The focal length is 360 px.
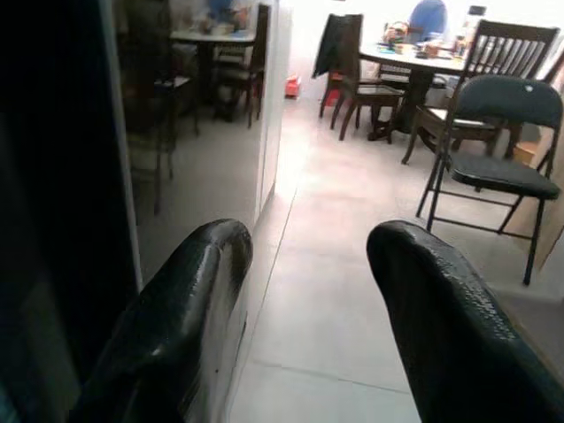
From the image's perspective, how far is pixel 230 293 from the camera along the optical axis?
8.9 centimetres

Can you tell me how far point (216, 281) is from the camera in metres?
0.07

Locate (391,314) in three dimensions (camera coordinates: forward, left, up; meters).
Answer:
(0.092, -0.028, -0.026)

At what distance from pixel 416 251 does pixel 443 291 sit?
13mm

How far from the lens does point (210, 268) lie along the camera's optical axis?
7.1 cm

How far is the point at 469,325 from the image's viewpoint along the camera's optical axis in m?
0.06

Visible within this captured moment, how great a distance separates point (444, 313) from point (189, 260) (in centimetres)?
4.9

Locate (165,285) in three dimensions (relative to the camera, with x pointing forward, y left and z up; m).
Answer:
(0.066, 0.021, -0.014)

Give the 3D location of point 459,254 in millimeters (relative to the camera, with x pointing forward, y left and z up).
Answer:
(77, -38, -9)

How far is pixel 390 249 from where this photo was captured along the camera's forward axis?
0.298ft

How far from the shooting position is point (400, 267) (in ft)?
0.28

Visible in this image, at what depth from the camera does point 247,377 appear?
2.941 feet

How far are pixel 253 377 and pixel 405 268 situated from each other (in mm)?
916

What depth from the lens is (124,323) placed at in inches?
2.38

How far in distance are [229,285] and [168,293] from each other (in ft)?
0.08

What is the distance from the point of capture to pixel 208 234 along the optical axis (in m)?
0.08
